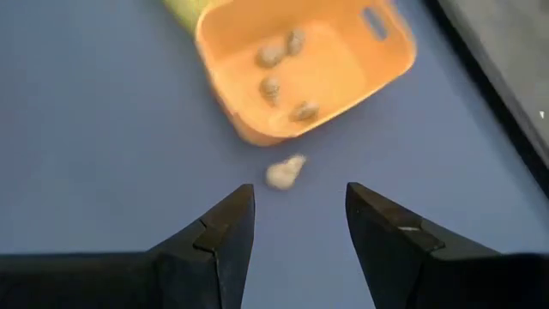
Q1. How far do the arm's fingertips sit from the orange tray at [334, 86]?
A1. About 17.6 centimeters straight-line.

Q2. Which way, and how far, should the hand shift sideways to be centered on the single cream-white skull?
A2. Maybe 0.1 centimeters to the left.

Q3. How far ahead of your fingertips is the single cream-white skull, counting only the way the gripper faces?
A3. I'd say 9.6 centimeters.

